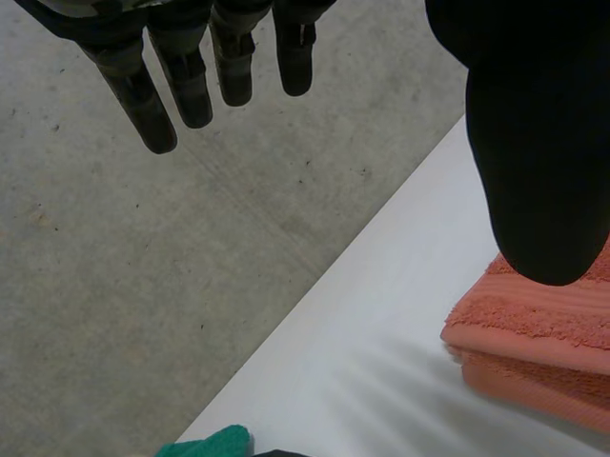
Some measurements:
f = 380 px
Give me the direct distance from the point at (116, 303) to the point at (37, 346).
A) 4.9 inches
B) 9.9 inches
A
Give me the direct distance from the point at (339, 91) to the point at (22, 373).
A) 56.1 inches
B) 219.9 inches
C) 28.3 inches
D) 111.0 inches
C
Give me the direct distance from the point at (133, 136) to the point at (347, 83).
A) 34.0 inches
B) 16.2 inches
B
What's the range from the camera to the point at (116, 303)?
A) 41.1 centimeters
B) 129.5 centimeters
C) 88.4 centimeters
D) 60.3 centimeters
D
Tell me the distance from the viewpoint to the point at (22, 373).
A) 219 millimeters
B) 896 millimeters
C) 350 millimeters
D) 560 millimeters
D
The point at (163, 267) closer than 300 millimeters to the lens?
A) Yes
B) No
B
